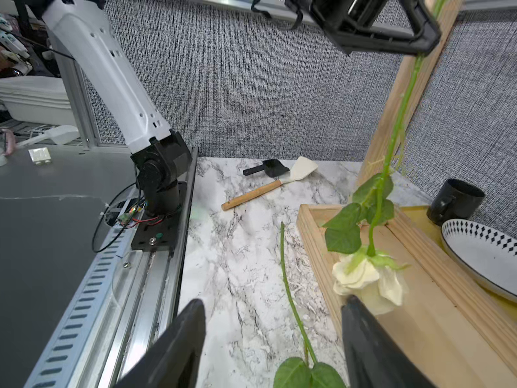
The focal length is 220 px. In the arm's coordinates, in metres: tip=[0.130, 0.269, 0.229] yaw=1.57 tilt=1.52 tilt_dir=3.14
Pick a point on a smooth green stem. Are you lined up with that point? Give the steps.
Smooth green stem: at (307, 341)
Spot straight below the gripper: below the picture
Offset right in the picture ≈ 0.076 m
Offset up in the picture ≈ 0.105 m
Picture right, in the arm's axes = (cos(yaw), sin(yaw)) = (cos(1.57), sin(1.57)) = (0.001, 1.000)
Picture up, in the arm's axes = (-sin(yaw), cos(yaw)) = (-1.000, 0.001)
Move = offset right × picture right + offset up × picture up = 0.076 × (0.001, 1.000) + 0.105 × (-1.000, 0.001) = (-0.105, 0.076) m
New position = tip + move = (0.130, 0.269) + (-0.105, 0.076) = (0.025, 0.345) m
Length of the move = √((-0.105)² + 0.076²) = 0.130 m
Lined up (within 0.02 m)? 0.130 ≥ 0.02, so no
